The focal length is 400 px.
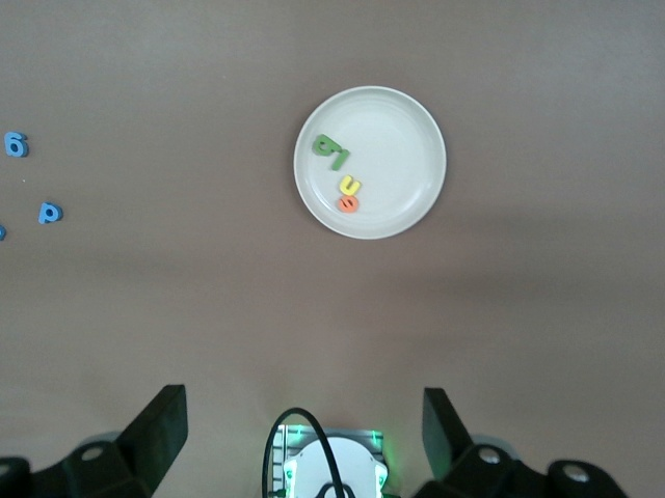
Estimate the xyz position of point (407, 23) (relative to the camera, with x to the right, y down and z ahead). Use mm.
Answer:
(88, -277, 485)

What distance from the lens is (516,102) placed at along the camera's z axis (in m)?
0.513

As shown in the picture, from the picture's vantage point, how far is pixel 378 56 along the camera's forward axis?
499mm

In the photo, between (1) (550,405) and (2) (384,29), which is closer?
(2) (384,29)

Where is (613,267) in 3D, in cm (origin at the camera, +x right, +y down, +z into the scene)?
(41.0, 2.4, 58.7)

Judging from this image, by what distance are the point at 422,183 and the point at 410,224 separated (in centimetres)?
5.8

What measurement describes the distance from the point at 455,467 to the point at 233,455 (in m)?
0.742

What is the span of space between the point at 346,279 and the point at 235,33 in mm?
361

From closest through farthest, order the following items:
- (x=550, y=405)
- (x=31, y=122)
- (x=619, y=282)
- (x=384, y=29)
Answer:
(x=384, y=29) < (x=31, y=122) < (x=619, y=282) < (x=550, y=405)

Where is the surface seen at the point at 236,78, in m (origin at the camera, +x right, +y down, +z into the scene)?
(-0.127, -0.221, 0.512)

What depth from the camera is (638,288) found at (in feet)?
1.964

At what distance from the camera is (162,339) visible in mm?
652

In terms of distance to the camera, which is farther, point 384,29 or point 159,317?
point 159,317

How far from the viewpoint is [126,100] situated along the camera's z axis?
52.4 centimetres

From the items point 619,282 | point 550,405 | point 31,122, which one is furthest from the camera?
point 550,405

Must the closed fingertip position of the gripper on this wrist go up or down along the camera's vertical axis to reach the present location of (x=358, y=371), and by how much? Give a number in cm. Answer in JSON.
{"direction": "down", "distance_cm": 14.1}

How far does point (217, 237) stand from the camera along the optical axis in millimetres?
588

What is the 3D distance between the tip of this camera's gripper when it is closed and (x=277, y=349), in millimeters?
505

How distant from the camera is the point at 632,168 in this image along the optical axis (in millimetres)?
538

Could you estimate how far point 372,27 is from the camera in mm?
488

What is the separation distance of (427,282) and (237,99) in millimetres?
371

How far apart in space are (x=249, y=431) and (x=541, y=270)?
0.557 meters

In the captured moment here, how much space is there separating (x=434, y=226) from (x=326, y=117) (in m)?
0.213

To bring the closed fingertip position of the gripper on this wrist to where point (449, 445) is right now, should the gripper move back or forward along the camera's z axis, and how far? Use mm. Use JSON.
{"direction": "back", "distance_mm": 50}

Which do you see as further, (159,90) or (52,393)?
(52,393)

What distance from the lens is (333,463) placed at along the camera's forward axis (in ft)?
2.180

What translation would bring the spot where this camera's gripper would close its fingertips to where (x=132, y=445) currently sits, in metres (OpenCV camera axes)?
(-0.047, -0.004, -0.051)
